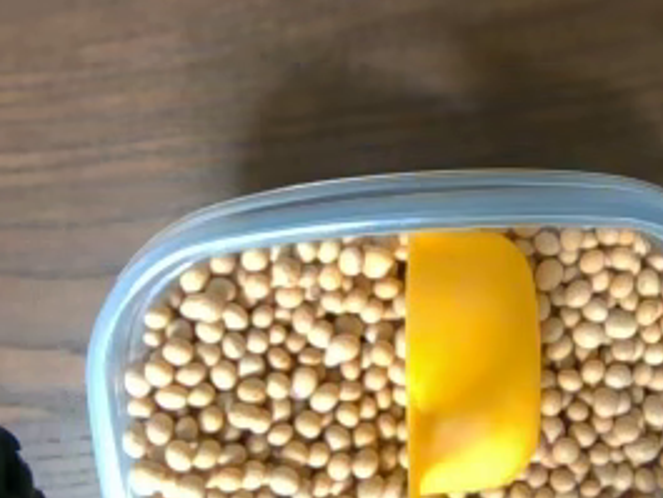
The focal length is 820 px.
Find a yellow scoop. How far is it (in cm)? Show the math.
Pixel: (471, 356)
Edge pixels: (408, 437), (539, 435)
Apparent span = sqrt((539 - 408)^2 + (437 - 435)^2) = 131 px
True span: about 3.2 cm
Depth = focal length * true span / apparent span = 820 * 3.2 / 131 = 20.0 cm
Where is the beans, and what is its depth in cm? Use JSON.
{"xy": [268, 396], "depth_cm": 20.1}
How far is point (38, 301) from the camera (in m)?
0.266
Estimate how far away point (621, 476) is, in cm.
21.9
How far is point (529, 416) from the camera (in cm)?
19.8
